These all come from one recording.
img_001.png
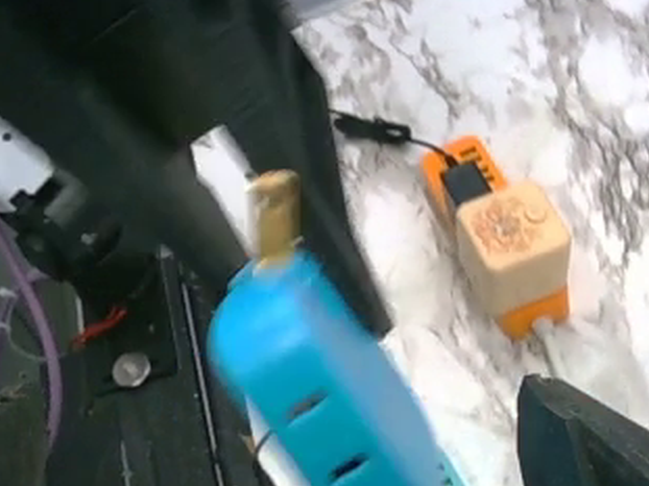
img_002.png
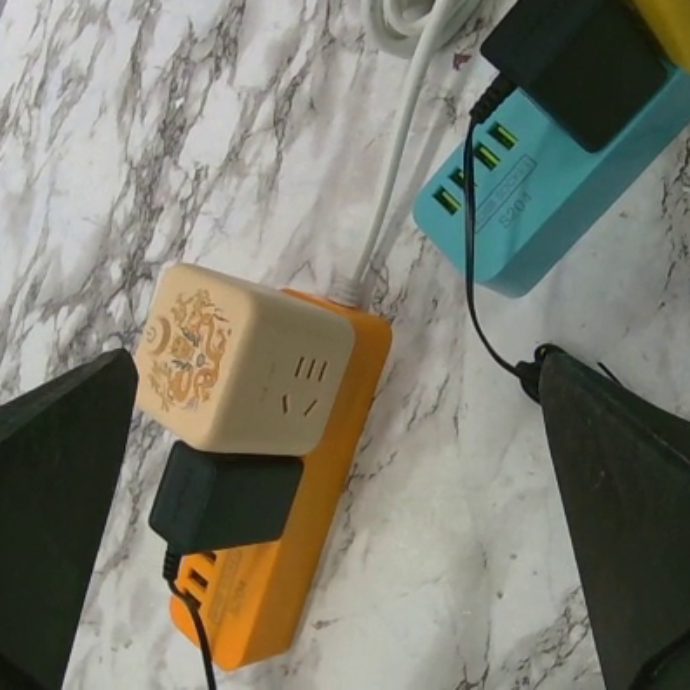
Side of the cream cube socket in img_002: left.
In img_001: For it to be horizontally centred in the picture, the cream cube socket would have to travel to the left.
